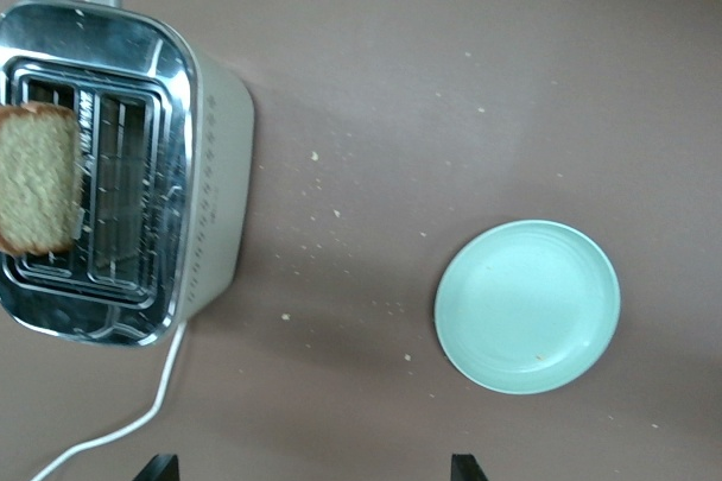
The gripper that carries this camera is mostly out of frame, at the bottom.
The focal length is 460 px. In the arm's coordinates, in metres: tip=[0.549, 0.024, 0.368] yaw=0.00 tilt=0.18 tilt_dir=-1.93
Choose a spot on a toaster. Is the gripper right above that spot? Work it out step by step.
Toaster: pixel (166, 118)
Going straight down, the gripper lands at: (357, 261)
Error right in the picture ≈ -0.126 m
Error up in the picture ≈ 0.139 m
Picture right, in the arm's axes = (cos(yaw), sin(yaw)) = (cos(0.00), sin(0.00)) = (1.000, 0.000)
Picture up, in the arm's axes = (-sin(yaw), cos(yaw)) = (0.000, 1.000)
Move = error right * picture right + error up * picture up = -0.126 * (1.000, 0.000) + 0.139 * (0.000, 1.000) = (-0.126, 0.139) m
Goal = tip + move = (0.549, 0.024) + (-0.126, 0.139) = (0.423, 0.163) m
Length of the move = sqrt((-0.126)^2 + 0.139^2) = 0.188 m
Lined up (within 0.02 m)? 0.188 >= 0.02, so no
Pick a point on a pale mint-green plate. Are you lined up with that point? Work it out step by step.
Pale mint-green plate: pixel (527, 302)
Going straight down, the gripper lands at: (357, 261)
Error right in the picture ≈ 0.191 m
Error up in the picture ≈ -0.047 m
Picture right, in the arm's axes = (cos(yaw), sin(yaw)) = (cos(0.00), sin(0.00)) = (1.000, 0.000)
Picture up, in the arm's axes = (-sin(yaw), cos(yaw)) = (0.000, 1.000)
Move = error right * picture right + error up * picture up = 0.191 * (1.000, 0.000) + (-0.047) * (0.000, 1.000) = (0.191, -0.047) m
Goal = tip + move = (0.549, 0.024) + (0.191, -0.047) = (0.740, -0.023) m
Length of the move = sqrt(0.191^2 + (-0.047)^2) = 0.197 m
Lined up (within 0.02 m)? 0.197 >= 0.02, so no
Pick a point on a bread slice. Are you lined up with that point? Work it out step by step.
Bread slice: pixel (24, 169)
Going straight down, the gripper lands at: (357, 261)
Error right in the picture ≈ -0.218 m
Error up in the picture ≈ 0.106 m
Picture right, in the arm's axes = (cos(yaw), sin(yaw)) = (cos(0.00), sin(0.00)) = (1.000, 0.000)
Picture up, in the arm's axes = (-sin(yaw), cos(yaw)) = (0.000, 1.000)
Move = error right * picture right + error up * picture up = -0.218 * (1.000, 0.000) + 0.106 * (0.000, 1.000) = (-0.218, 0.106) m
Goal = tip + move = (0.549, 0.024) + (-0.218, 0.106) = (0.331, 0.130) m
Length of the move = sqrt((-0.218)^2 + 0.106^2) = 0.242 m
Lined up (within 0.02 m)? 0.242 >= 0.02, so no
